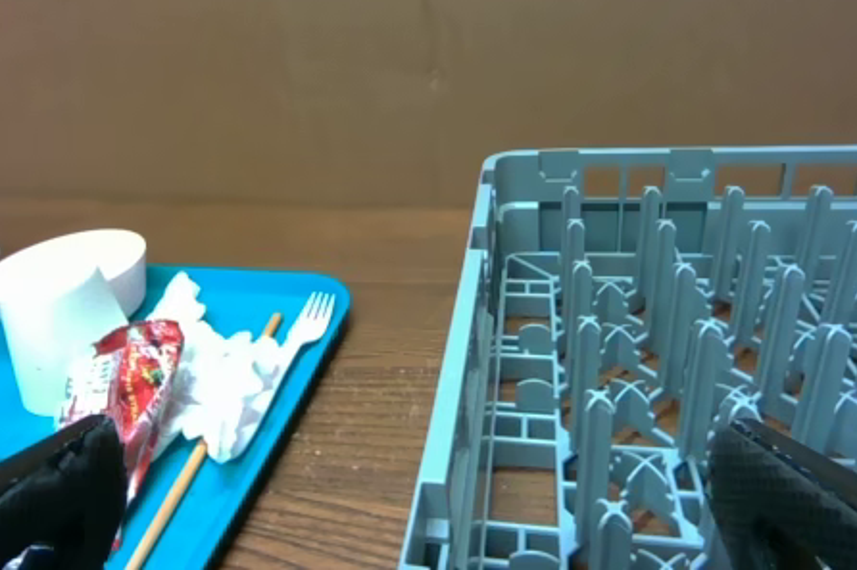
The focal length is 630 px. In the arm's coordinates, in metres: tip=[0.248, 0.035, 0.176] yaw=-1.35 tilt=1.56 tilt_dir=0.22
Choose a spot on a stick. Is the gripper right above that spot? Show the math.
Stick: pixel (195, 463)
Where the gripper would land: below the picture
Offset right in the picture ≈ -0.132 m
Offset up in the picture ≈ 0.177 m
Picture right, in the arm's axes = (cos(yaw), sin(yaw)) = (cos(-1.35), sin(-1.35)) = (0.219, -0.976)
Picture up, in the arm's axes = (-sin(yaw), cos(yaw)) = (0.976, 0.219)
Move = offset right · picture right + offset up · picture up = -0.132 · (0.219, -0.976) + 0.177 · (0.976, 0.219) = (0.144, 0.168) m
Goal = tip + move = (0.248, 0.035) + (0.144, 0.168) = (0.392, 0.203) m
Distance to move = √(0.144² + 0.168²) = 0.221 m
Lined up (within 0.02 m)? 0.221 ≥ 0.02, so no
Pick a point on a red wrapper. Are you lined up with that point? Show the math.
Red wrapper: pixel (122, 386)
Where the gripper would land: below the picture
Offset right in the picture ≈ -0.177 m
Offset up in the picture ≈ 0.205 m
Picture right, in the arm's axes = (cos(yaw), sin(yaw)) = (cos(-1.35), sin(-1.35)) = (0.219, -0.976)
Picture up, in the arm's axes = (-sin(yaw), cos(yaw)) = (0.976, 0.219)
Move = offset right · picture right + offset up · picture up = -0.177 · (0.219, -0.976) + 0.205 · (0.976, 0.219) = (0.161, 0.218) m
Goal = tip + move = (0.248, 0.035) + (0.161, 0.218) = (0.409, 0.253) m
Distance to move = √(0.161² + 0.218²) = 0.271 m
Lined up (within 0.02 m)? 0.271 ≥ 0.02, so no
